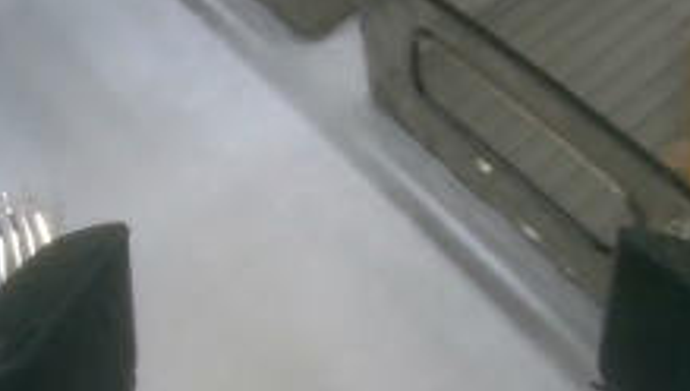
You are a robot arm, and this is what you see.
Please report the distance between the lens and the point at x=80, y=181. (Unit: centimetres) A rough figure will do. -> I'd say 26 cm.
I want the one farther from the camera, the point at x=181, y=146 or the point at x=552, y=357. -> It would be the point at x=181, y=146.
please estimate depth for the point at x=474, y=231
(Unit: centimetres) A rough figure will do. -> It's 23 cm away.
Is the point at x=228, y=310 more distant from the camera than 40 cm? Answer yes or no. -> No.
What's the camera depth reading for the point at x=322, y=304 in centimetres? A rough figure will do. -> Close to 23 cm.
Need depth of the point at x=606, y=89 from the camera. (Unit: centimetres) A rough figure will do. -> The point at x=606, y=89 sits about 26 cm away.
